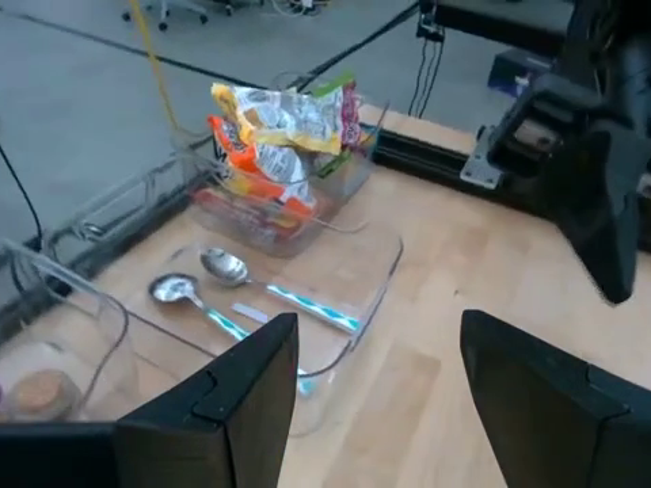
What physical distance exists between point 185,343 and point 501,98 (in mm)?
3033

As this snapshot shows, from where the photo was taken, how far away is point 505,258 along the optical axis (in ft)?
1.676

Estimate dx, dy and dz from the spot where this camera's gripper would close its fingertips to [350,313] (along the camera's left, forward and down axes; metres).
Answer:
(-0.012, 0.328, 0.049)

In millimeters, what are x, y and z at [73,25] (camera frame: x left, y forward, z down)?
(1987, 3498, -1730)

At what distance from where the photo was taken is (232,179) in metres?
0.452

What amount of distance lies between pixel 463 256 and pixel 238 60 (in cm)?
305.8

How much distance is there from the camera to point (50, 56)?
9.911ft

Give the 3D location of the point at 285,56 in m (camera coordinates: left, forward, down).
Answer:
(0.296, 3.271, -1.394)

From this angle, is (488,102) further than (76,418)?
Yes

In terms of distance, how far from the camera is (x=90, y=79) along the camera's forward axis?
2810 millimetres

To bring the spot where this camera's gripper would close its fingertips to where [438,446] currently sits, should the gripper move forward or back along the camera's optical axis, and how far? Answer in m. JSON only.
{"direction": "forward", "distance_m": 0.232}

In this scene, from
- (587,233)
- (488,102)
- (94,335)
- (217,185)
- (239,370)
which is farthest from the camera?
(488,102)

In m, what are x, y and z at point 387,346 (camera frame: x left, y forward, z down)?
(-0.058, 0.410, 0.096)

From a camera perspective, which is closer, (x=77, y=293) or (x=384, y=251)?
(x=77, y=293)

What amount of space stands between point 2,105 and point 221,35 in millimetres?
1674

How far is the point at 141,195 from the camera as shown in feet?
1.578

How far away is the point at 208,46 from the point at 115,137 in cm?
138.5

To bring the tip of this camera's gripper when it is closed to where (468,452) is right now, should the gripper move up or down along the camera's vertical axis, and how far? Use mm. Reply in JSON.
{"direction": "down", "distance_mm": 143}

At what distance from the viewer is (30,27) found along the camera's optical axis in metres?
3.367

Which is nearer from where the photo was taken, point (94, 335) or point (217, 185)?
point (94, 335)

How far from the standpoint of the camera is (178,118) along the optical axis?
250.0 cm

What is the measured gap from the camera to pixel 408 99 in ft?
9.292

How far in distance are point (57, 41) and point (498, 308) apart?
3.803 meters

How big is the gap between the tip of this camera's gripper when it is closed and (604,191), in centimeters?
15.4

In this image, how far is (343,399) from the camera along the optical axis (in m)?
0.368

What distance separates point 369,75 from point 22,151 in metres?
2.155

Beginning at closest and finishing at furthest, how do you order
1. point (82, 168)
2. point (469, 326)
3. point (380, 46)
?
point (469, 326)
point (82, 168)
point (380, 46)
